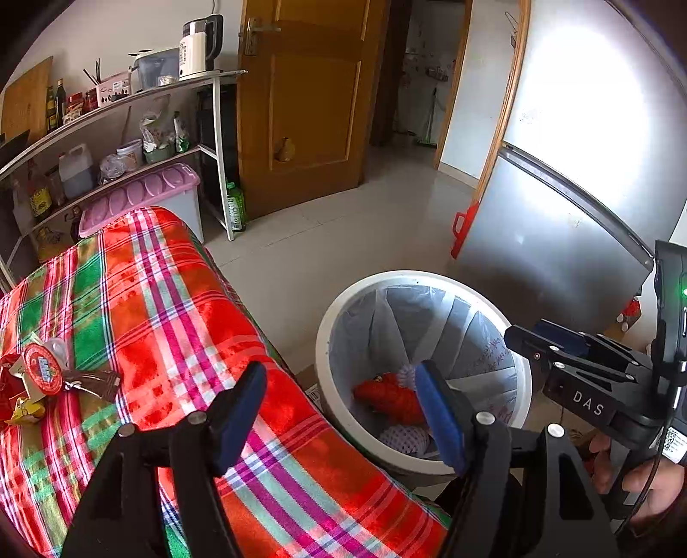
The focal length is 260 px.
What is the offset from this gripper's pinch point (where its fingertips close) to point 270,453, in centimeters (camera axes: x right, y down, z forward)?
(-4.0, 5.8, 0.1)

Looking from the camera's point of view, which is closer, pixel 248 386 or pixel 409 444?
pixel 248 386

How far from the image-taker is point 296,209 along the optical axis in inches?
52.39

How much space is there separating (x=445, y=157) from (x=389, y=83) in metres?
1.022

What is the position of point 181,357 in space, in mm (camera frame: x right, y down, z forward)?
(-114, 45, 164)

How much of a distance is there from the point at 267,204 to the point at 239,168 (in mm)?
255

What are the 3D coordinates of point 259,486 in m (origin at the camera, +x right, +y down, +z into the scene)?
(-0.045, 0.108, 0.117)

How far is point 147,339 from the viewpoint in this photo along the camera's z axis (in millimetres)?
169

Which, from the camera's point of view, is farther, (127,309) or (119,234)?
(119,234)

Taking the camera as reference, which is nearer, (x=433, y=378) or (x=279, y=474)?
(x=433, y=378)

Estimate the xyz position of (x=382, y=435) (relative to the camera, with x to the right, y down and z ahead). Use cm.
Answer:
(6.1, 19.9, 33.7)

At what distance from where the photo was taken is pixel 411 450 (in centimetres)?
29.3

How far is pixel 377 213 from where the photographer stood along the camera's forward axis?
1404 mm

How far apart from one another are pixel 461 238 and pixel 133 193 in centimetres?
139.2

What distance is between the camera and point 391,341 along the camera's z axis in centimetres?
38.2

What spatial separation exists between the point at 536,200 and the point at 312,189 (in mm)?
1142

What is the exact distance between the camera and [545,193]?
420 millimetres

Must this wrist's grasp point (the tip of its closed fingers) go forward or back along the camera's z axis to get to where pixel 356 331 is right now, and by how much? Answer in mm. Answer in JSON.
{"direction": "forward", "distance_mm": 198}

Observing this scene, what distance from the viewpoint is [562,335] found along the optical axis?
158 millimetres

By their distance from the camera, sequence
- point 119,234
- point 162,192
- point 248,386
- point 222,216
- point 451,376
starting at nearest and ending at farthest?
point 248,386
point 119,234
point 451,376
point 162,192
point 222,216

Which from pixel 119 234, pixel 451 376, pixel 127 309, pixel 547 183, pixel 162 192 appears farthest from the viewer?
pixel 162 192

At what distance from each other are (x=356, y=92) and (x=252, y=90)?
1.925 ft

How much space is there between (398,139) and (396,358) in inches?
116.13

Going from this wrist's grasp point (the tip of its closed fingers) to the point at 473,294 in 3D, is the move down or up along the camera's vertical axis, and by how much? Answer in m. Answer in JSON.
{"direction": "up", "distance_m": 0.036}

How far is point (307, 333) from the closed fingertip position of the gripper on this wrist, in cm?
70.6

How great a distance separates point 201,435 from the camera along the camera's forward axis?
2.44 inches

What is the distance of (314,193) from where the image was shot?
1381 mm
